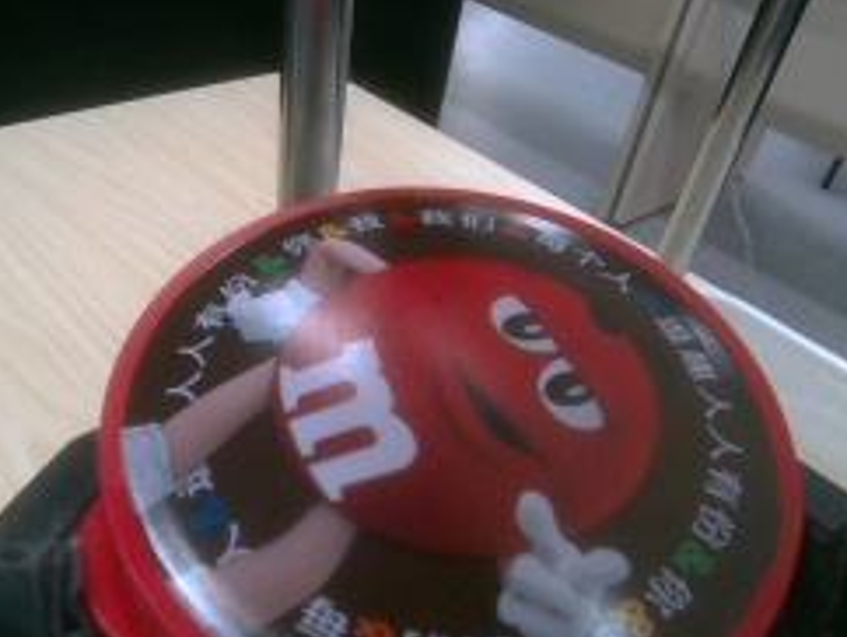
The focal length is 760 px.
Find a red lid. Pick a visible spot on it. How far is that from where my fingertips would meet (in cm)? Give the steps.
Where the fingertips would meet: pixel (401, 457), depth ~ 11.2 cm
Red lid: pixel (449, 523), depth ~ 6.8 cm
Ahead = object depth - fingertip depth = 6.8 - 11.2 = -4.4 cm
Right of the fingertips ~ 0.1 cm
Down from the fingertips ~ 0.3 cm
Total distance = sqrt(ahead**2 + right**2 + down**2) = sqrt((-4.4)**2 + 0.1**2 + 0.3**2) = 4.4 cm
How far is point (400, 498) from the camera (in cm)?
6.9
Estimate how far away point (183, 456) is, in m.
0.071
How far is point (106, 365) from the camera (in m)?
0.338
